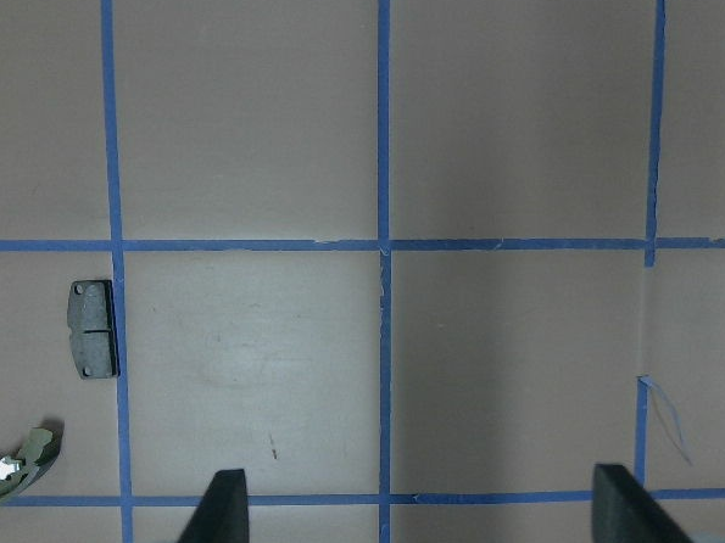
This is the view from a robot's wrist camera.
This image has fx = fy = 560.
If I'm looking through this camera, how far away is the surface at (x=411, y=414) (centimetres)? around 52.5 centimetres
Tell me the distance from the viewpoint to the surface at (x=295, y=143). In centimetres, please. around 50.4 centimetres
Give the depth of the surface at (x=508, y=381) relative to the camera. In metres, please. around 0.523 metres
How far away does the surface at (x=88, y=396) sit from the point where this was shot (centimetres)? around 52.3 centimetres
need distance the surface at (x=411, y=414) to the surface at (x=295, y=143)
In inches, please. around 10.6 inches
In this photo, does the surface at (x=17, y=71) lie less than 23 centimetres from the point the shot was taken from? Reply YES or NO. NO
